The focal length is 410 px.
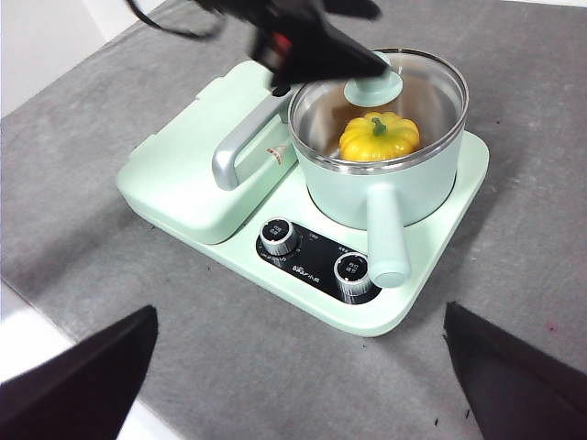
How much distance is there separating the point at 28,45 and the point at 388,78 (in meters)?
0.798

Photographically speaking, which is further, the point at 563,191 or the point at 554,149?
the point at 554,149

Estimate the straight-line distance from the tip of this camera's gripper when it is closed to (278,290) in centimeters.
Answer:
26.2

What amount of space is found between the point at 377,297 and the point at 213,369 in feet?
0.578

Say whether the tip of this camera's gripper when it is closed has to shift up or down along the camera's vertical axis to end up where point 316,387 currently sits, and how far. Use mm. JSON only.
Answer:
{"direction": "down", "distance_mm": 121}

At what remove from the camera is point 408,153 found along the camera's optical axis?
1.270 feet

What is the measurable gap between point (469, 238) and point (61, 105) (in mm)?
730

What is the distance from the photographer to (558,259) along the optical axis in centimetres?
39.8

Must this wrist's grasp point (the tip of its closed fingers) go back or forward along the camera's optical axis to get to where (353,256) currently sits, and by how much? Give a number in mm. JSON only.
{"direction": "forward", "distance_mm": 237}

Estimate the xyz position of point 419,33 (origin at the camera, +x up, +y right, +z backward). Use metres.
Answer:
(0.301, 0.192, -0.673)

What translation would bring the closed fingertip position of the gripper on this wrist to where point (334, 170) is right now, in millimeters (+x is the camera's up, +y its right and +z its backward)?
(70, 27, -224)

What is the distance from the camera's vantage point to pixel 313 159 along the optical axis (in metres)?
0.354

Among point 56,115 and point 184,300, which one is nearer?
point 184,300

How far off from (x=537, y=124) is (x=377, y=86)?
279 mm

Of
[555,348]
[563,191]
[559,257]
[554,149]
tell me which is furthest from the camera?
[554,149]

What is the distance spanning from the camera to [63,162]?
65.1cm

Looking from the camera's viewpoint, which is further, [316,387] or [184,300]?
[184,300]

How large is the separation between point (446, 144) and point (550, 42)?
1.321ft

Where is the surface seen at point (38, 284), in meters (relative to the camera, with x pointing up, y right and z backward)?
(-0.081, -0.322, -0.509)

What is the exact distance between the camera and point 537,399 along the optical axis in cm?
8.1

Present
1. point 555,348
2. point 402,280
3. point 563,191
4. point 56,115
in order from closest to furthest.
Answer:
point 402,280 < point 555,348 < point 563,191 < point 56,115

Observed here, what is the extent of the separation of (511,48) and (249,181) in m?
0.450

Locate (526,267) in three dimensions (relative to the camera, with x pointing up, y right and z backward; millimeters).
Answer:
(-47, 216, -400)

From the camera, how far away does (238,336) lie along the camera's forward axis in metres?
0.415

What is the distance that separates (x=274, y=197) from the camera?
44.6 centimetres

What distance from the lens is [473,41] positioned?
630 millimetres

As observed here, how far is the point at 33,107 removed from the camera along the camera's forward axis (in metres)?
0.774
